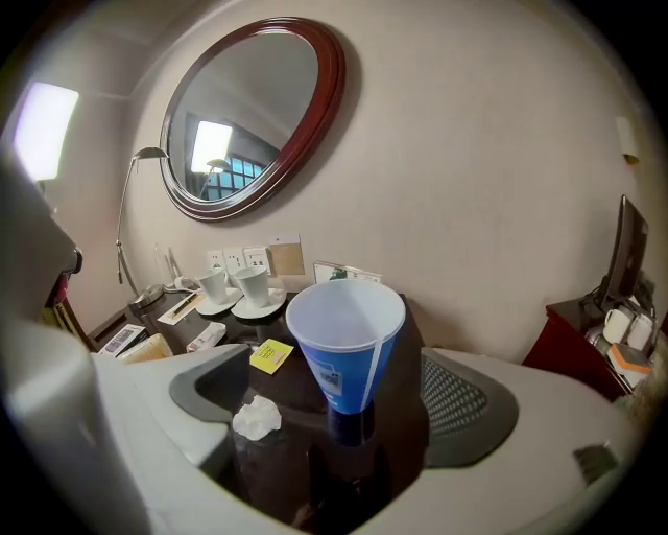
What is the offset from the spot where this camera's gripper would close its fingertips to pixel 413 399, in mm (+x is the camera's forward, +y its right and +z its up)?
(58, 113, -122)

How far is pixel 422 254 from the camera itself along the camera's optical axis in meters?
0.376

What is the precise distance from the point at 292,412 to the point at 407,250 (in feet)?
1.317

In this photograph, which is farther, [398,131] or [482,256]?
[482,256]

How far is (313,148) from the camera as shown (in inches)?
12.62

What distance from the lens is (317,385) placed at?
0.661 feet

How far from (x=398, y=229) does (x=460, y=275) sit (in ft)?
0.744

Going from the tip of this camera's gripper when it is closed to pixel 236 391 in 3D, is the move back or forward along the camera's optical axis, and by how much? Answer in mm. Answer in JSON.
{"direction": "back", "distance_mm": 48}

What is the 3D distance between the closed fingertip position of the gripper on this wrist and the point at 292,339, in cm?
21.8

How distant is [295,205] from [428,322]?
1.700ft

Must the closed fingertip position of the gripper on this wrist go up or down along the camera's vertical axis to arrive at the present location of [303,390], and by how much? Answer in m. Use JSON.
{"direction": "down", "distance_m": 0.121}

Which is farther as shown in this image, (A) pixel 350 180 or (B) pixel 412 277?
(B) pixel 412 277

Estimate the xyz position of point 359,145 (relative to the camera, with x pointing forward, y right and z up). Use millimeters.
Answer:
(315, 57, 295)

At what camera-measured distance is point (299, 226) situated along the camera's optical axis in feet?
1.340

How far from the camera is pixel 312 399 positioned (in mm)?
179

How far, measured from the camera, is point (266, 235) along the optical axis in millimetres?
433

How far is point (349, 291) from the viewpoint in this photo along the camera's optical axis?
0.163 m

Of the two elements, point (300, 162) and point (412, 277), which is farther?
point (412, 277)

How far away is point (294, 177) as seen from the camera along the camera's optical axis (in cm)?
36.3

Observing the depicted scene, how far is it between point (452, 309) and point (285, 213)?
564 mm

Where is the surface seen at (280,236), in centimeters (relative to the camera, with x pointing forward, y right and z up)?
(42.8, -15.7, 9.5)

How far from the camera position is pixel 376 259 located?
403mm

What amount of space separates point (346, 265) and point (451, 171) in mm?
363

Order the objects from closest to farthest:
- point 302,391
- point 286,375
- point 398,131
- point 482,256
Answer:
point 302,391
point 286,375
point 398,131
point 482,256

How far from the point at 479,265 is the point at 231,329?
666 millimetres

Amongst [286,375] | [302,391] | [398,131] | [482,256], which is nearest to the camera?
[302,391]

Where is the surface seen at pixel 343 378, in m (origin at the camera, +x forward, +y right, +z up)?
(0.105, 0.006, -0.082)
